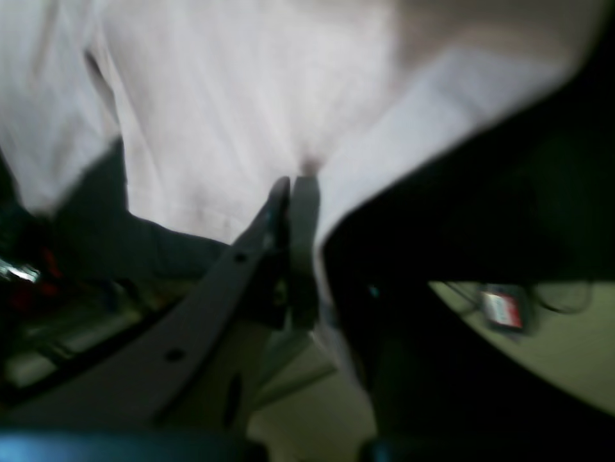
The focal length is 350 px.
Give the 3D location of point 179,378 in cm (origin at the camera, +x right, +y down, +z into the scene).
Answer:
(-1.9, 2.2, 5.3)

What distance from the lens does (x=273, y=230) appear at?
3.67 inches

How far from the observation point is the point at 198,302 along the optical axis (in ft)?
0.231

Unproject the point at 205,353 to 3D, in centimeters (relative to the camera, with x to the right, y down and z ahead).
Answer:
(-1.7, 2.0, 5.8)

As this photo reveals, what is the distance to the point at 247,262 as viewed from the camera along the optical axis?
8.3 centimetres

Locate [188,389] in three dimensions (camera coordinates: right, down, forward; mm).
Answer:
(-17, 23, 51)

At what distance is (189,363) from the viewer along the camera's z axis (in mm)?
56

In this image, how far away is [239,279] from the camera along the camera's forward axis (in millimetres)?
77

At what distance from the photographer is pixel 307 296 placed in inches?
3.84

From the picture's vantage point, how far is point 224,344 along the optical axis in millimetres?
62

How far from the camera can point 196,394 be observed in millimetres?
53

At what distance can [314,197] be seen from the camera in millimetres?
103
